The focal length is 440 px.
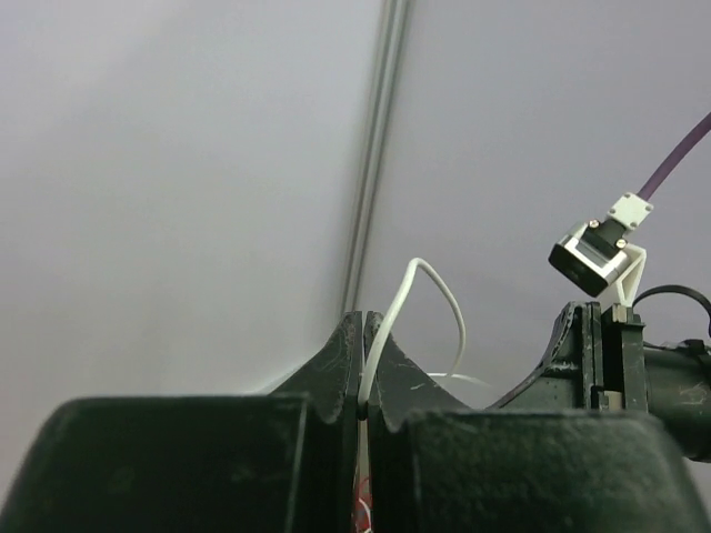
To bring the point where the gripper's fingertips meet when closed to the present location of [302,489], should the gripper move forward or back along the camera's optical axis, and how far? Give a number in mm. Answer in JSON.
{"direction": "back", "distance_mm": 111}

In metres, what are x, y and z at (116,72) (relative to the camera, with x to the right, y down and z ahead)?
(-0.236, -0.187, 0.413)

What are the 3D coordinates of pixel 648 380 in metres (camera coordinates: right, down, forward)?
(0.152, 0.060, 0.227)

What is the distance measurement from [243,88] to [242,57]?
0.114ft

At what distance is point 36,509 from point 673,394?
27.1cm

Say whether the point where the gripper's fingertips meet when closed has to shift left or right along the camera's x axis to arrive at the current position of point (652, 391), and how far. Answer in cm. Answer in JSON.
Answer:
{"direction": "right", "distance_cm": 15.1}

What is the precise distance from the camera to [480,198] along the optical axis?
67.1 cm

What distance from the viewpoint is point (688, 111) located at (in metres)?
0.494

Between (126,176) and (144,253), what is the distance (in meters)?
0.097

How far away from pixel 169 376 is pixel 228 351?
10.1 centimetres

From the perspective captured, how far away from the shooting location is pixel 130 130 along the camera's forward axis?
44.4 cm

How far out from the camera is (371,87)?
27.83 inches

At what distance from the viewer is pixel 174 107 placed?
1.541 ft

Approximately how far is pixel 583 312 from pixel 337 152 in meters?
0.534

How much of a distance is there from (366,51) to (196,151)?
1.052 feet

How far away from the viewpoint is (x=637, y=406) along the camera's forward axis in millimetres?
215

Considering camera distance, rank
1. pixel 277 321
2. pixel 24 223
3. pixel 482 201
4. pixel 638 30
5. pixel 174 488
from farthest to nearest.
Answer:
pixel 277 321, pixel 482 201, pixel 638 30, pixel 24 223, pixel 174 488

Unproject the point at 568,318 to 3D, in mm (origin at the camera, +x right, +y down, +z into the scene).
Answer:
(120, 29, 249)

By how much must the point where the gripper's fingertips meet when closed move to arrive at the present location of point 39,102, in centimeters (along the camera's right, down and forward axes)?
(-28.3, -16.3, 22.7)

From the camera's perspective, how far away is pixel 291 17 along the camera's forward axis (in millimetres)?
539

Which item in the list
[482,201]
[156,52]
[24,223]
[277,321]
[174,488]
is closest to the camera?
[174,488]

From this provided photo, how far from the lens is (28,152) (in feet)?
1.259

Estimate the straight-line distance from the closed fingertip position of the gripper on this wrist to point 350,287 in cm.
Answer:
72.2

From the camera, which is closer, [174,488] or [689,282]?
[174,488]

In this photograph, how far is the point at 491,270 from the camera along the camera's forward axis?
0.691m

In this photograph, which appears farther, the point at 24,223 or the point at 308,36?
the point at 308,36

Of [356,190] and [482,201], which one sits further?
[356,190]
